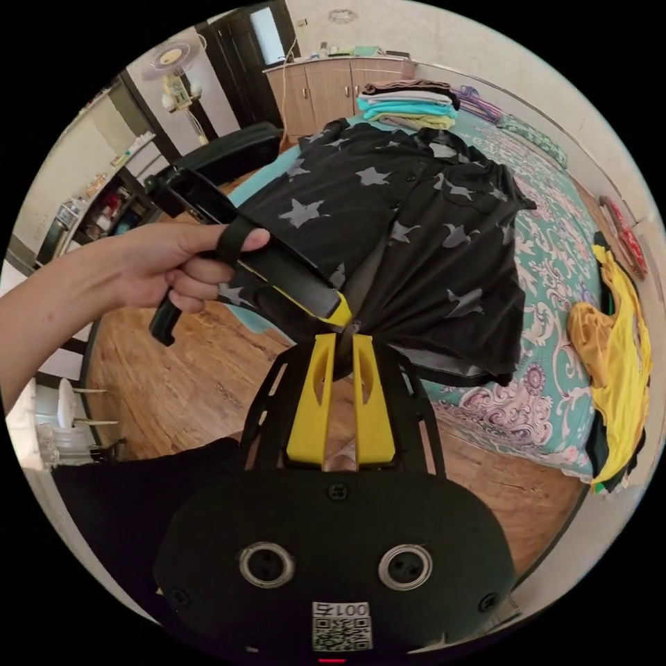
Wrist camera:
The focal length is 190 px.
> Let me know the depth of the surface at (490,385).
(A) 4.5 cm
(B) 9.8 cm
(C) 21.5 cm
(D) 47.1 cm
(C) 21.5 cm
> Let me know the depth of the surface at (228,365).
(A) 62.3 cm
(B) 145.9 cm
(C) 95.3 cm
(C) 95.3 cm
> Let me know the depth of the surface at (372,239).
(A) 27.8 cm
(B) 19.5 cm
(A) 27.8 cm
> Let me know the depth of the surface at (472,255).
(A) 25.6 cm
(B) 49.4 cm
(A) 25.6 cm
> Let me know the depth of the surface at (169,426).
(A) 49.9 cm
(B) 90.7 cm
(B) 90.7 cm
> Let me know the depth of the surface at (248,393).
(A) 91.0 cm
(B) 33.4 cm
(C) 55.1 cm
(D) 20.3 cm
(A) 91.0 cm
